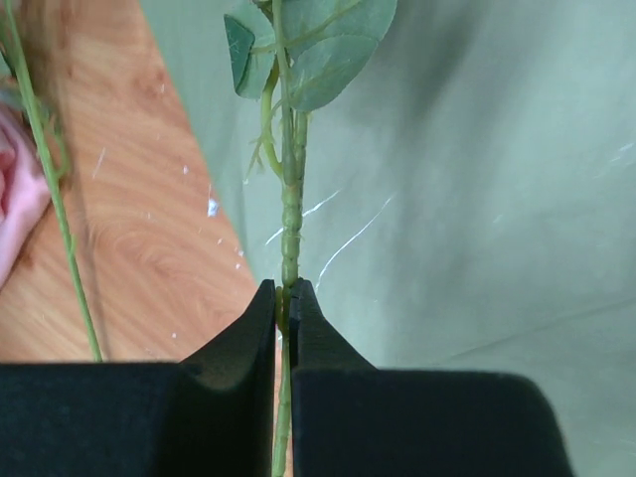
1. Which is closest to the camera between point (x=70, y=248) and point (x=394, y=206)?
Point (x=394, y=206) is closer to the camera.
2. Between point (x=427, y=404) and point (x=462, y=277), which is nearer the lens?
It's point (x=427, y=404).
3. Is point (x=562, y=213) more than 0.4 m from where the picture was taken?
No.
